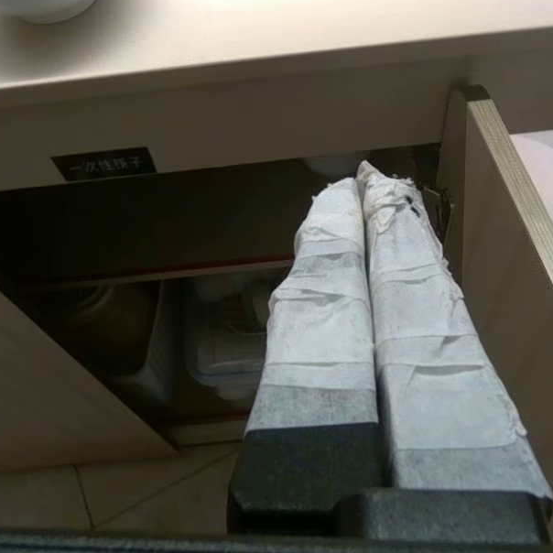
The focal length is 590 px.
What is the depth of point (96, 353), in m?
0.855
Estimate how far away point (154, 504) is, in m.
1.029
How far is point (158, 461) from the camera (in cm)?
106.0
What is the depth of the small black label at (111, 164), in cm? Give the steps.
True size ≈ 6.4 cm
Opposite edges: (59, 170), (152, 160)
Size in pixels = √((152 - 59)² + (170 - 160)²) = 94 px
Depth = focal length × true size / size in pixels = 590 × 6.4 / 94 = 40.2 cm
